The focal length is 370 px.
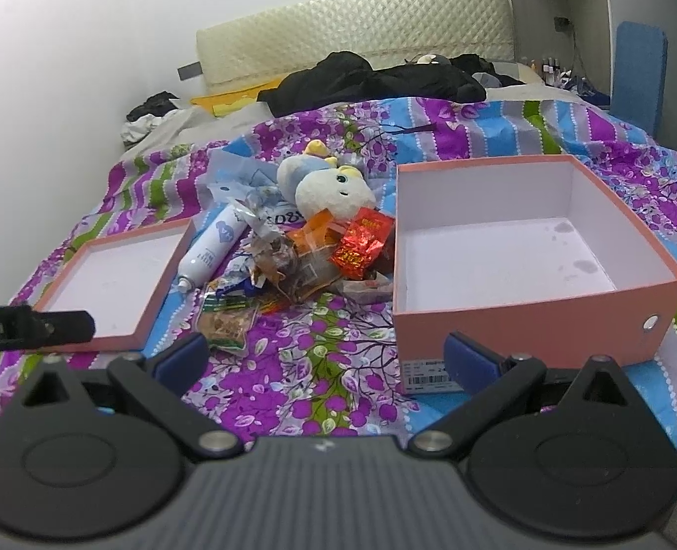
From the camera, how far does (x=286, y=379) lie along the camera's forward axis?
0.41 metres

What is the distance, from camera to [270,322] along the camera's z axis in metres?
0.48

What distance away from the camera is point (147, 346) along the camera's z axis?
1.588 feet

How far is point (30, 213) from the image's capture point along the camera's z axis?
113.0 cm

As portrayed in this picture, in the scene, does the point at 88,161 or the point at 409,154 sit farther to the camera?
the point at 88,161

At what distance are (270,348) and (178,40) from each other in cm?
225.6

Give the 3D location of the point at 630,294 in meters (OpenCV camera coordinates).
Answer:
(0.261, 0.024, 0.251)

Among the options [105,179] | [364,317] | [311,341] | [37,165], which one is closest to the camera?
[311,341]

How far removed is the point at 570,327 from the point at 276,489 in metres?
0.32

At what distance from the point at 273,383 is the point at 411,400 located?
0.16 meters

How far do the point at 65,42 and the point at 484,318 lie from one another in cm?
212.7

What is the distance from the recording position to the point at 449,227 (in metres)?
0.60

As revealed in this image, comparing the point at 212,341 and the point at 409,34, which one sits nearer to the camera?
the point at 212,341

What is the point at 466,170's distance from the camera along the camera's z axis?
0.55m

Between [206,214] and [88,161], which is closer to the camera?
[206,214]

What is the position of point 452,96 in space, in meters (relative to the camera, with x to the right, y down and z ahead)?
(0.309, -0.468, 0.858)

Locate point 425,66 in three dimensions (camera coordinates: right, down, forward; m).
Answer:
(0.293, -0.682, 1.046)

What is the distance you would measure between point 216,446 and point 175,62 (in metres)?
2.51

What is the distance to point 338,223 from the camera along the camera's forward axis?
0.53m

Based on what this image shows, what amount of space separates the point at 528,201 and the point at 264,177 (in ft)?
1.70

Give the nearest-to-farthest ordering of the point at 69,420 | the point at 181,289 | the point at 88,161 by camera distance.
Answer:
the point at 69,420, the point at 181,289, the point at 88,161

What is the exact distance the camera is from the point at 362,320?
47.4cm

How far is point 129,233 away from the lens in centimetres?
74.6
